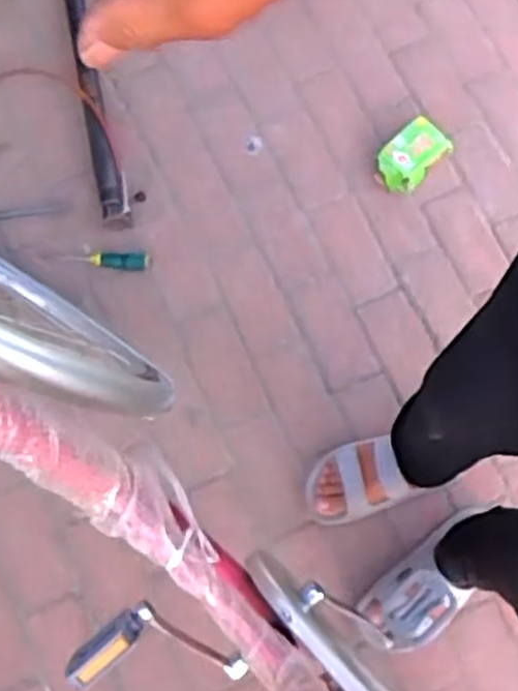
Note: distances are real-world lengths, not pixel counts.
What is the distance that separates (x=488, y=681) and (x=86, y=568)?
64.1 cm

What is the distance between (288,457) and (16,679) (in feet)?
1.746

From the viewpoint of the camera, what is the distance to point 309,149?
1.394 m

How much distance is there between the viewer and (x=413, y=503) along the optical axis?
1.255m

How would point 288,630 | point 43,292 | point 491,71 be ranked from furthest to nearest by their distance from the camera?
point 491,71, point 43,292, point 288,630

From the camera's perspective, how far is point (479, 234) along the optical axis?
4.433 feet

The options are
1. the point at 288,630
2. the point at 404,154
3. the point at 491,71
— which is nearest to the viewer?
the point at 288,630

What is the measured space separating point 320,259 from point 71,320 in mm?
451

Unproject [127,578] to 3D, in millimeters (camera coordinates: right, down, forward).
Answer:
(-207, 368, 1224)

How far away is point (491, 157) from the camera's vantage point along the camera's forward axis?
138.9 cm

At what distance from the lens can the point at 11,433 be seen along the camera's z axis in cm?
64.6

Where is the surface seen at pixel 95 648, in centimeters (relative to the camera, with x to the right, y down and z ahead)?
(-17.7, 32.7, 84.0)

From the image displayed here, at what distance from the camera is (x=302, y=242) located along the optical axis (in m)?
1.359

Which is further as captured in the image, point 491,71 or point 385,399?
point 491,71

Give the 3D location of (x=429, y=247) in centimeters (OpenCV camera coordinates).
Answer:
(29.8, -17.1, 136.1)

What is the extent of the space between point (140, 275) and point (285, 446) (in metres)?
0.371

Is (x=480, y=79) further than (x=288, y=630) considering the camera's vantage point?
Yes

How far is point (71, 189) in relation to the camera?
1.348 m

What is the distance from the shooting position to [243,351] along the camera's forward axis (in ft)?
4.233

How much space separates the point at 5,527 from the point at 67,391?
502 mm

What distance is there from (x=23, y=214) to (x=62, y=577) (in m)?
0.613

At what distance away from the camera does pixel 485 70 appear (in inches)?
58.82

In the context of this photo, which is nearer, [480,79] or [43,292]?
[43,292]
